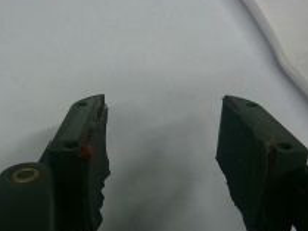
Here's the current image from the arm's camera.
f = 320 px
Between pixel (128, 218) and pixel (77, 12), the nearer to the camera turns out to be pixel (128, 218).
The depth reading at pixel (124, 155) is 13.2 centimetres.
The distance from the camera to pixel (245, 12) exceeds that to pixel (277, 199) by 9.1 centimetres.
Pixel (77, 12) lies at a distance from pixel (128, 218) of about 10.2 centimetres.
